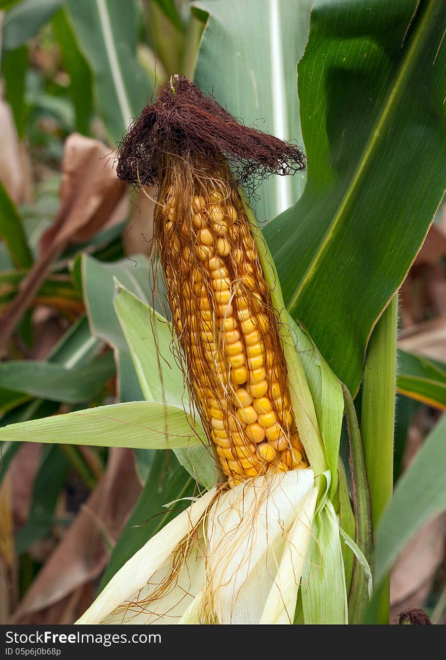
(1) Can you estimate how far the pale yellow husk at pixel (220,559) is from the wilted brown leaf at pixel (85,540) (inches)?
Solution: 11.5 inches.
